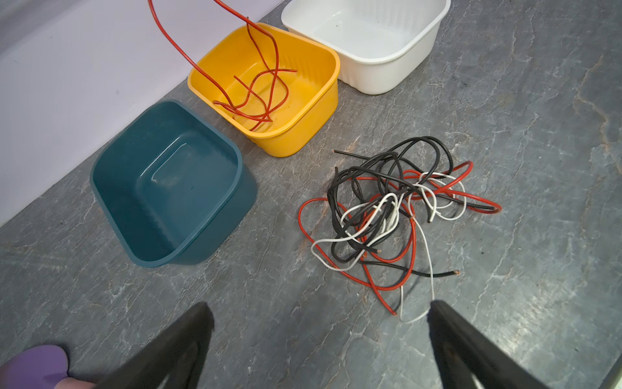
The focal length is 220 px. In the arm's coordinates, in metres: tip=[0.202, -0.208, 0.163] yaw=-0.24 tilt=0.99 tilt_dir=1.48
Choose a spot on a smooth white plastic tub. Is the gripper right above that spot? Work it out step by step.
Smooth white plastic tub: pixel (381, 34)
Going straight down, the gripper lands at: (347, 319)
Gap right in the picture ≈ 0.096 m
Gap up in the picture ≈ 0.414 m
Picture right, in the arm's axes = (cos(yaw), sin(yaw)) = (cos(-0.24), sin(-0.24)) = (0.971, -0.238)
Picture up, in the arm's axes = (-sin(yaw), cos(yaw)) = (0.238, 0.971)
Move = gap right × picture right + gap up × picture up = 0.096 × (0.971, -0.238) + 0.414 × (0.238, 0.971) = (0.192, 0.379) m
Goal = tip + move = (0.202, -0.208) + (0.192, 0.379) = (0.394, 0.171) m
Length of the move = √(0.192² + 0.379²) = 0.425 m
Lined up (within 0.02 m)? 0.425 ≥ 0.02, so no
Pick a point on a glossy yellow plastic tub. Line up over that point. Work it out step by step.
Glossy yellow plastic tub: pixel (301, 116)
Going straight down, the gripper lands at: (347, 319)
Gap right in the picture ≈ -0.032 m
Gap up in the picture ≈ 0.204 m
Picture right, in the arm's axes = (cos(yaw), sin(yaw)) = (cos(-0.24), sin(-0.24)) = (0.971, -0.238)
Picture up, in the arm's axes = (-sin(yaw), cos(yaw)) = (0.238, 0.971)
Move = gap right × picture right + gap up × picture up = -0.032 × (0.971, -0.238) + 0.204 × (0.238, 0.971) = (0.017, 0.206) m
Goal = tip + move = (0.202, -0.208) + (0.017, 0.206) = (0.219, -0.002) m
Length of the move = √(0.017² + 0.206²) = 0.207 m
Lined up to begin with (within 0.02 m)? 0.207 ≥ 0.02, so no
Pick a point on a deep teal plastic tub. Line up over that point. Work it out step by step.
Deep teal plastic tub: pixel (173, 184)
Going straight down, the gripper lands at: (347, 319)
Gap right in the picture ≈ -0.267 m
Gap up in the picture ≈ 0.185 m
Picture right, in the arm's axes = (cos(yaw), sin(yaw)) = (cos(-0.24), sin(-0.24)) = (0.971, -0.238)
Picture up, in the arm's axes = (-sin(yaw), cos(yaw)) = (0.238, 0.971)
Move = gap right × picture right + gap up × picture up = -0.267 × (0.971, -0.238) + 0.185 × (0.238, 0.971) = (-0.215, 0.243) m
Goal = tip + move = (0.202, -0.208) + (-0.215, 0.243) = (-0.013, 0.035) m
Length of the move = √((-0.215)² + 0.243²) = 0.324 m
Lined up to begin with (within 0.02 m)? 0.324 ≥ 0.02, so no
